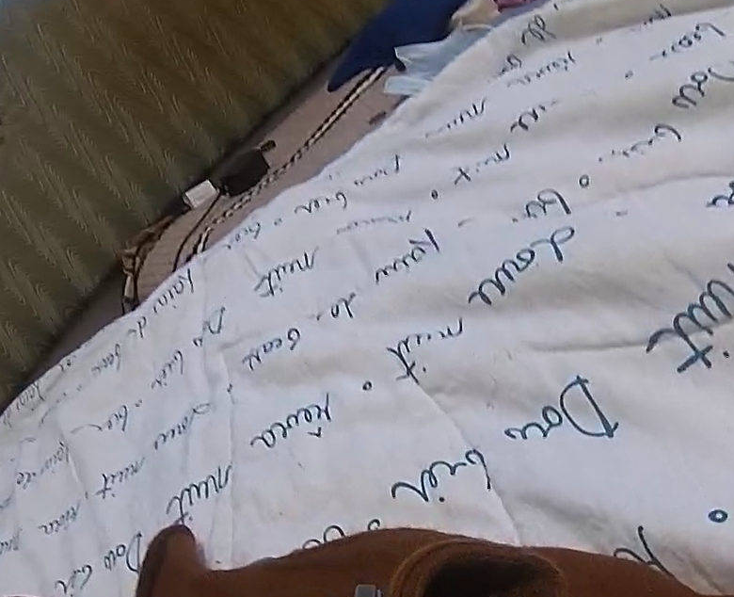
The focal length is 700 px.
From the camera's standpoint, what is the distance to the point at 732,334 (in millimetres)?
178

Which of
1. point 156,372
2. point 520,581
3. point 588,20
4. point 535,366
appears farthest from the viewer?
point 156,372

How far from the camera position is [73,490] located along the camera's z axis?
40.7 cm

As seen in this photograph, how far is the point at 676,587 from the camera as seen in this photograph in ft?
0.45

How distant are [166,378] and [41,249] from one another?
0.77m

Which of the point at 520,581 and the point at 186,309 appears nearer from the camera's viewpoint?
the point at 520,581

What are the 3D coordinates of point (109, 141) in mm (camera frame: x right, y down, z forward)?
(-428, -277, 1110)

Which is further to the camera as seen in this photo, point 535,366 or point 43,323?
point 43,323

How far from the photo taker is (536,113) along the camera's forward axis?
0.35 meters

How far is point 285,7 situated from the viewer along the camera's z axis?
49.12 inches

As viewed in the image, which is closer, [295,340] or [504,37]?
[295,340]

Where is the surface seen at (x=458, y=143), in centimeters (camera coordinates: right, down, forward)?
(5.0, -8.8, 38.8)

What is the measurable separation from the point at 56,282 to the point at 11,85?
345mm

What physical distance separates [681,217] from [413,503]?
0.431 ft

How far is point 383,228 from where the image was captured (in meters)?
0.37

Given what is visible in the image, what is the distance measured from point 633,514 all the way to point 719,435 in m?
0.03

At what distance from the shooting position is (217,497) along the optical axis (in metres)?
0.29

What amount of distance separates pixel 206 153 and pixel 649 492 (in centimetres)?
113.3

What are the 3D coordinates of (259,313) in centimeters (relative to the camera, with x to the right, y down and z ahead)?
(-6.0, 0.7, 39.2)

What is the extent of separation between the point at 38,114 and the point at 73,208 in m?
0.17

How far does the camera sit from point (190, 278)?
479mm

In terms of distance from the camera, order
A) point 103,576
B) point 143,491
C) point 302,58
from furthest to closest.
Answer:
point 302,58 → point 143,491 → point 103,576

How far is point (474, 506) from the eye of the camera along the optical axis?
0.20 m
